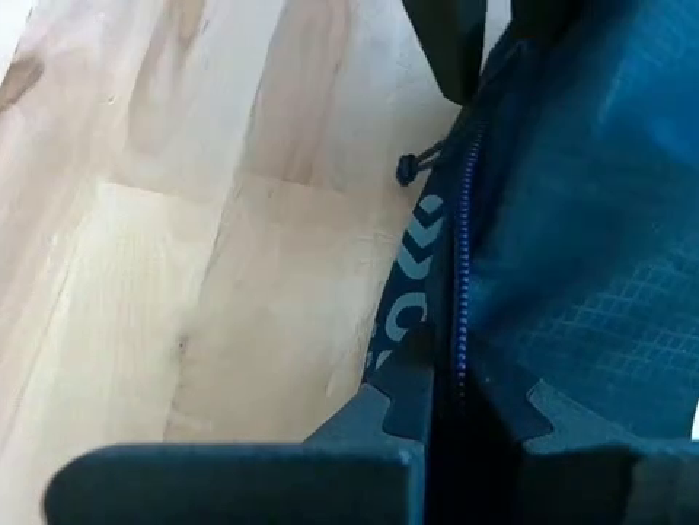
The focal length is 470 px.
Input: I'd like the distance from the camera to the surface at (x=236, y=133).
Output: 18.3 centimeters
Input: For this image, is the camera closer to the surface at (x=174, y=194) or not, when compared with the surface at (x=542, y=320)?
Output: No
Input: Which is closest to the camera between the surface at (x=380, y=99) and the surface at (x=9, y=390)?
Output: The surface at (x=9, y=390)
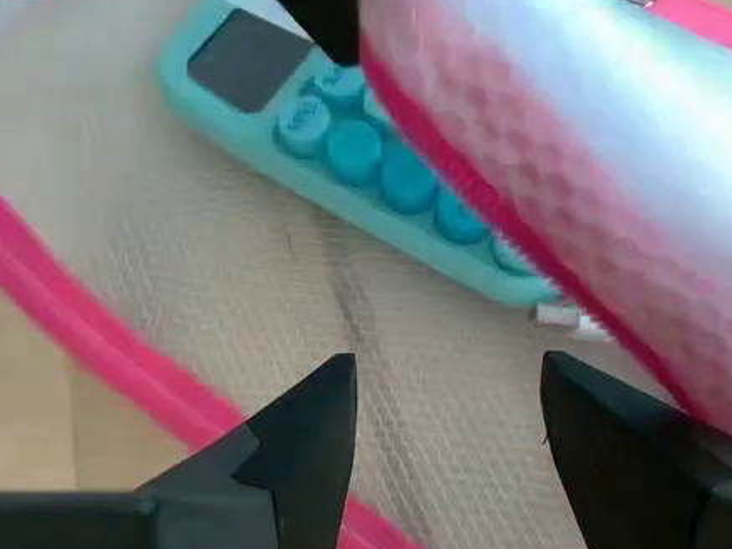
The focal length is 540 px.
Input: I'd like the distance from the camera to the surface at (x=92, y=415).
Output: 17.9 centimeters
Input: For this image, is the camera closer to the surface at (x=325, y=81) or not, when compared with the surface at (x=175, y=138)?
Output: Yes
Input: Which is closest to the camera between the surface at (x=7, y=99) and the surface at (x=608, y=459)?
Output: The surface at (x=608, y=459)
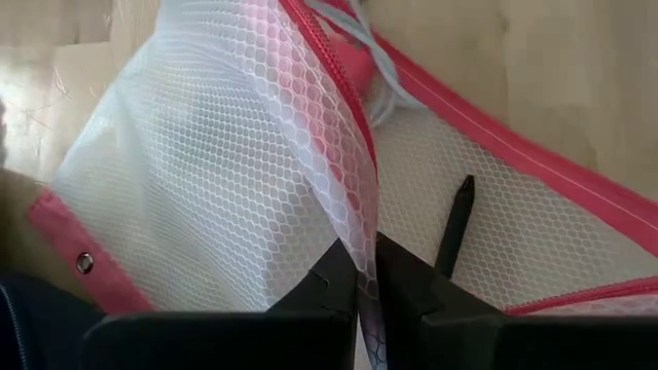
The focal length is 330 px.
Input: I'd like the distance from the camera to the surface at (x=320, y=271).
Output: 7.4 centimeters
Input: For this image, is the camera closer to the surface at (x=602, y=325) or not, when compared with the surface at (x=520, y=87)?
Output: Yes
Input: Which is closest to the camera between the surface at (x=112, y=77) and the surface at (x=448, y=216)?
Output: The surface at (x=448, y=216)
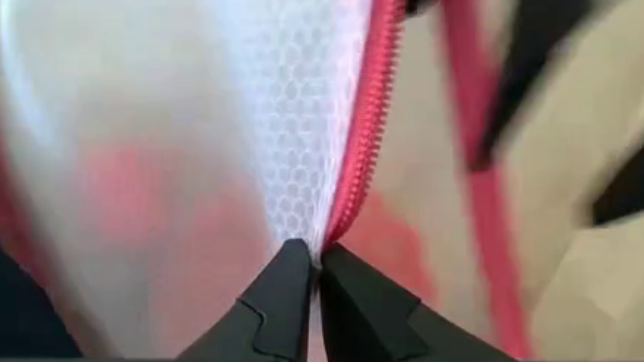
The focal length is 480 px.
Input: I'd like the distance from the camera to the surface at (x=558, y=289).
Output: 27.3 centimeters
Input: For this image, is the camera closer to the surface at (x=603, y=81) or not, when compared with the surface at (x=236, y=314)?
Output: No
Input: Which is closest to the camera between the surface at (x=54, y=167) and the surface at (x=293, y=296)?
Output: The surface at (x=293, y=296)
